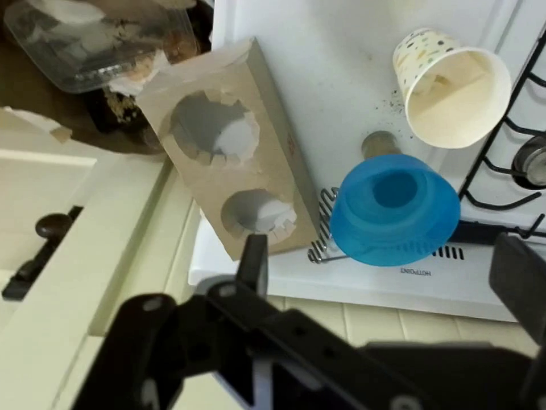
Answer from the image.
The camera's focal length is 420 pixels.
From the camera's viewpoint, the farther of the spot at [100, 297] and the spot at [146, 126] is the spot at [146, 126].
From the lens, the spot at [422, 184] is about 404 millimetres away.
The spot at [175, 113] has a depth from the camera of 392 millimetres.
Of the spot at [294, 28] and the spot at [1, 168], the more distant from the viewpoint is the spot at [1, 168].
Seen from the camera, the spot at [544, 178] lies at a depth of 553 millimetres.
